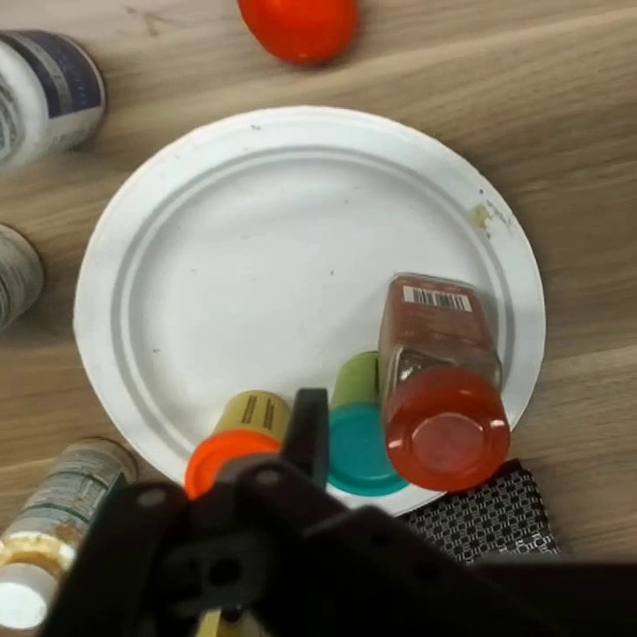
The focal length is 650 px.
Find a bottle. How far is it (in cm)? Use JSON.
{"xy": [437, 327], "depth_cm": 25.6}
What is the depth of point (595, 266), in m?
0.312
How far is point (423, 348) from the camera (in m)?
0.242
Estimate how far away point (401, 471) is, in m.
0.220
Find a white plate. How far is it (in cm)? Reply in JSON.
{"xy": [228, 284], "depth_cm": 31.2}
